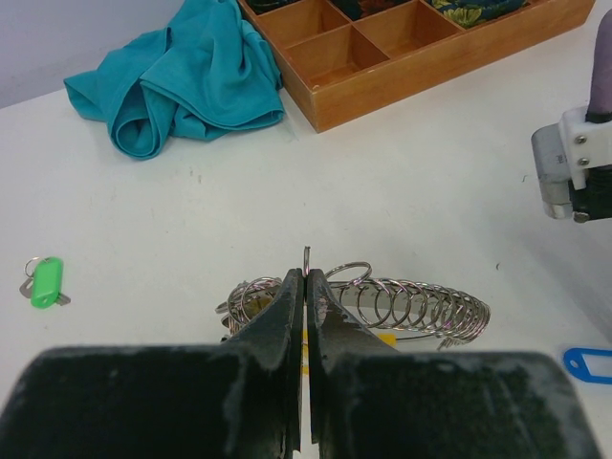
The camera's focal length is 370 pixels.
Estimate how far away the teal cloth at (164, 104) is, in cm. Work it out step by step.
Physical span ≈ 19.3 cm
Edge pixels: (111, 140), (263, 40)
Span in pixels = √((263 − 111)² + (140 − 40)²) = 182 px
Distance = focal length × physical span / span in pixels = 370 × 19.3 / 182 = 39.2 cm
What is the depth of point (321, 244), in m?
0.305
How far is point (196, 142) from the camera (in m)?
0.395
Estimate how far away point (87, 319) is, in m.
0.292
